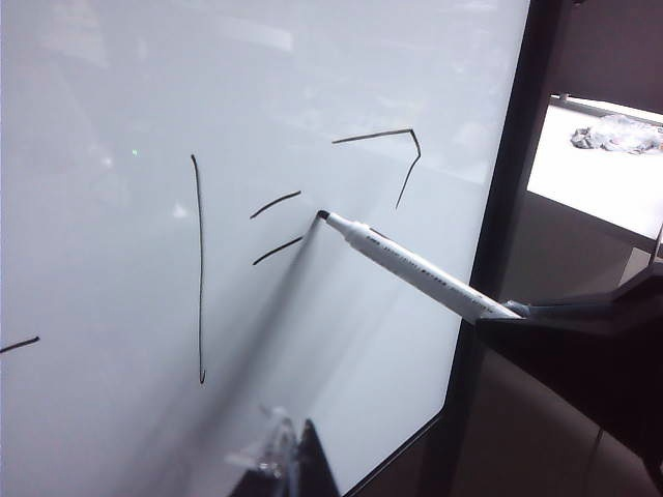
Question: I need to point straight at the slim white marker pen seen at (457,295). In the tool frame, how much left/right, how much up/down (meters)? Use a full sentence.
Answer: The gripper should go 0.066 metres to the right and 0.053 metres down.

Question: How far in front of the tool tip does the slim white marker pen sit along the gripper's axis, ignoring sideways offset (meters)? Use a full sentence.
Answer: Depth-wise, along the approach, the slim white marker pen lies in front of the fingers by 0.129 metres.

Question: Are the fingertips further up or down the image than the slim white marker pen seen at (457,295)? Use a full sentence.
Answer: The fingertips are further down in the image.

